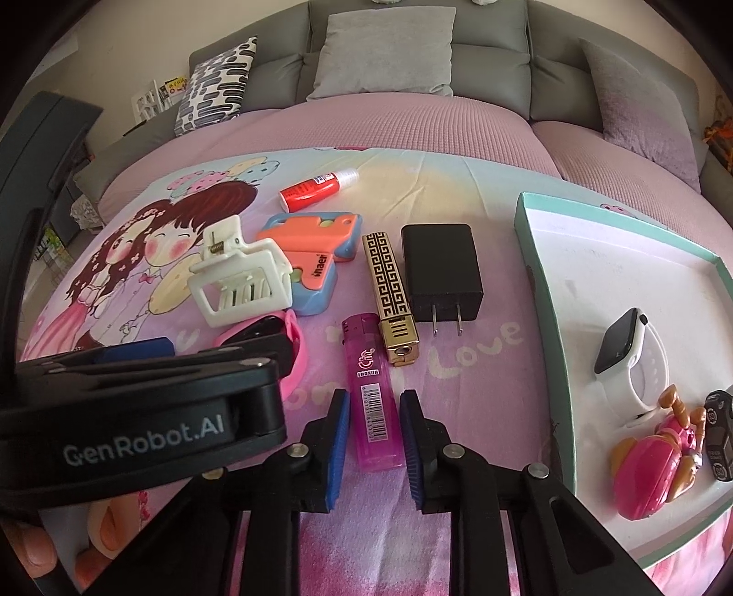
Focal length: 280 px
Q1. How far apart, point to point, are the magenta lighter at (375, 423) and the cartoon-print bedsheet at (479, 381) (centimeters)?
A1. Approx. 5 centimetres.

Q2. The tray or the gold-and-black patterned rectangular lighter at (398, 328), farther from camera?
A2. The tray.

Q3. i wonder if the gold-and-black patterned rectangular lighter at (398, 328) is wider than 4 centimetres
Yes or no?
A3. No.

